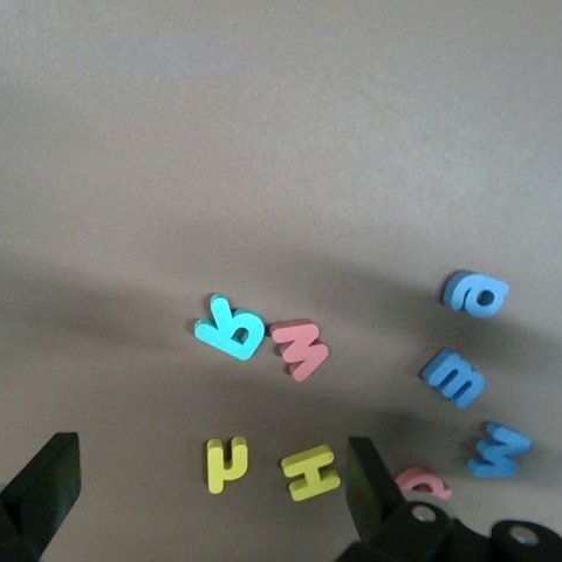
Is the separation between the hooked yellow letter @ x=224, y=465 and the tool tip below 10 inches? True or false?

True

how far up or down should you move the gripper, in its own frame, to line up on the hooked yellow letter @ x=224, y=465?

2.1 inches down

